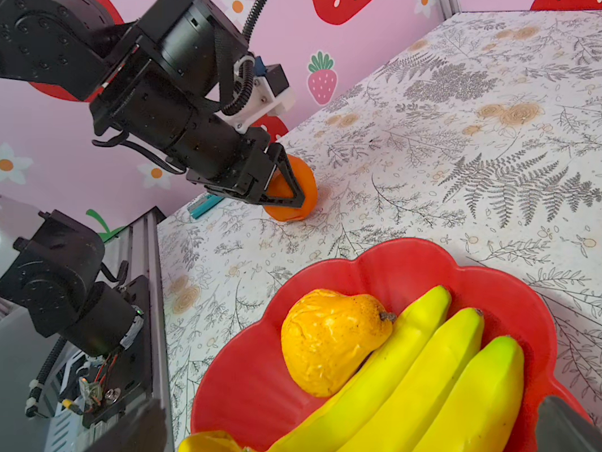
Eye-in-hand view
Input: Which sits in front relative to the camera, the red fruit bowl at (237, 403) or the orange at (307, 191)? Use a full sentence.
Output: Of the red fruit bowl at (237, 403) and the orange at (307, 191), nearest the camera position is the red fruit bowl.
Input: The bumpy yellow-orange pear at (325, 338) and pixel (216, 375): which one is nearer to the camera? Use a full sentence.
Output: Looking at the bumpy yellow-orange pear at (325, 338) and pixel (216, 375), what sits nearer the lens is the bumpy yellow-orange pear at (325, 338).
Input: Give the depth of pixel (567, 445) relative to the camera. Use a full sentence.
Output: The camera's distance to pixel (567, 445) comes out to 7.7 cm.
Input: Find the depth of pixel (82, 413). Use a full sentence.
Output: The distance from the camera to pixel (82, 413) is 40.8 cm.
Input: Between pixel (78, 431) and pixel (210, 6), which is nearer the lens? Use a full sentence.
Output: When pixel (210, 6) and pixel (78, 431) are compared by distance to the camera, the closer is pixel (210, 6).
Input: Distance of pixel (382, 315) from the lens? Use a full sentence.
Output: In this image, the depth of pixel (382, 315) is roughly 24.9 cm.
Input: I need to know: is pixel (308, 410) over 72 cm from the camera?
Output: no
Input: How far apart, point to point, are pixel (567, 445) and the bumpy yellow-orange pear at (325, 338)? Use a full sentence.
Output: distance from pixel (567, 445) to the bumpy yellow-orange pear at (325, 338) is roughly 18.2 cm
